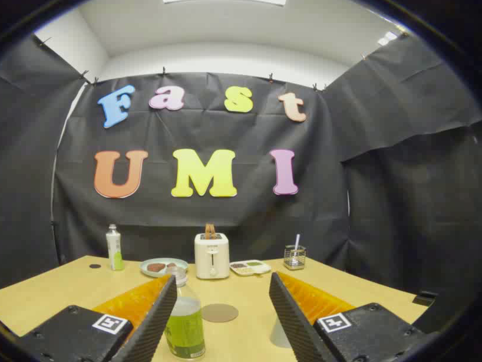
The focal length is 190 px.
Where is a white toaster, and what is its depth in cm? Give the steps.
Position in the image: (211, 255)
Endpoints: (195, 256), (229, 255)
Apparent size = √((229 − 195)² + (256 − 255)²) = 34 px
Physical size ≈ 11.6 cm
Distance from the camera = focal length × physical size / apparent size = 190 × 11.6 / 34 = 64.8 cm
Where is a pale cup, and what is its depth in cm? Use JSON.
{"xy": [279, 334], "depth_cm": 23.4}
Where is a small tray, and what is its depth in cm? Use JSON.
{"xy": [250, 267], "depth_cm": 69.5}
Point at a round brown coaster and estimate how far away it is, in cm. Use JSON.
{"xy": [220, 312], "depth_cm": 37.2}
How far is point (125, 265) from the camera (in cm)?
67.8
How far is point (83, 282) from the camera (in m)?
0.423
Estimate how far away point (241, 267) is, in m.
0.703
